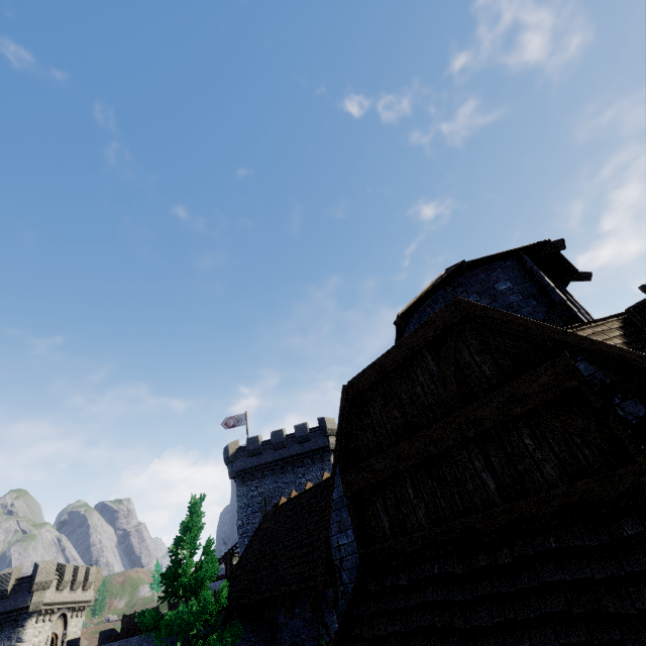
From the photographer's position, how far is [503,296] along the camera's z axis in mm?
8406

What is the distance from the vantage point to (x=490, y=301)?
8.50 meters

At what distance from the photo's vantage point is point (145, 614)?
1059 centimetres

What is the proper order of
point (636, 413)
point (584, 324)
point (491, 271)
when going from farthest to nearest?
point (491, 271) > point (584, 324) > point (636, 413)

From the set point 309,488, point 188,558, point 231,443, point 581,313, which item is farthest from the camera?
point 231,443

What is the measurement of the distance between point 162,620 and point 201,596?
119 cm

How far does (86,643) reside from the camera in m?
30.7

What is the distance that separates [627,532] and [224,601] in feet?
42.1

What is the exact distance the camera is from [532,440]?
13.3 feet

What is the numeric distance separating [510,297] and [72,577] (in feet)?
150

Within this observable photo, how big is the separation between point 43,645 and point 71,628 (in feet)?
14.5

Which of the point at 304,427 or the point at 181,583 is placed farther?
the point at 304,427

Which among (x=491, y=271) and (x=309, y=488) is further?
(x=309, y=488)

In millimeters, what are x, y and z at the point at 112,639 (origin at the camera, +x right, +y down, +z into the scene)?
(-17979, 27033, 27594)

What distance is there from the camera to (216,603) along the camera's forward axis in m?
11.3

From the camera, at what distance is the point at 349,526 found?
5910 millimetres

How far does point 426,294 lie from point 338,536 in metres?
6.61

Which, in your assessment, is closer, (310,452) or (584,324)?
(584,324)

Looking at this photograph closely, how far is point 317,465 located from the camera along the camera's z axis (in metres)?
31.4

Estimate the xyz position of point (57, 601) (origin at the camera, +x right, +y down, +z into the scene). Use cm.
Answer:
(-2416, 2526, 2934)

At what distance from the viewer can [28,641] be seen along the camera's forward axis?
2631cm

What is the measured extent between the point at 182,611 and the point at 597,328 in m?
14.0

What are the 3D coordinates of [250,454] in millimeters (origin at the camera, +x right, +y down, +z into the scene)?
(-7178, 13101, 32125)
